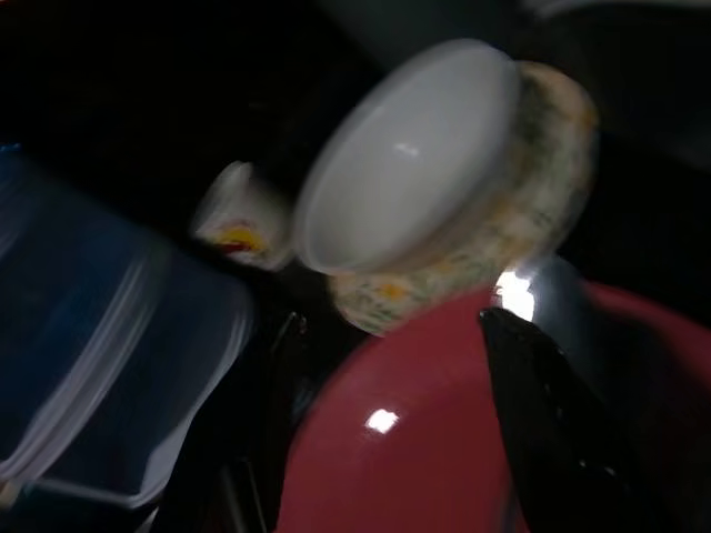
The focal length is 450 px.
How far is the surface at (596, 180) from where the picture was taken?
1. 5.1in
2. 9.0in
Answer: 2
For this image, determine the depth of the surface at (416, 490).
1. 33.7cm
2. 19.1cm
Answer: 2
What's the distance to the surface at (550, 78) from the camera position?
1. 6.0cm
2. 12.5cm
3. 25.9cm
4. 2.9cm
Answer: 3
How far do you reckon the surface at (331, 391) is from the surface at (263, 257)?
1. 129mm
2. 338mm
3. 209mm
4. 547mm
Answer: 3
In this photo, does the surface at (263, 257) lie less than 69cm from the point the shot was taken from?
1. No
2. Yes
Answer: 2
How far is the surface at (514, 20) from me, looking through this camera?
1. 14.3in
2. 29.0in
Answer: 1
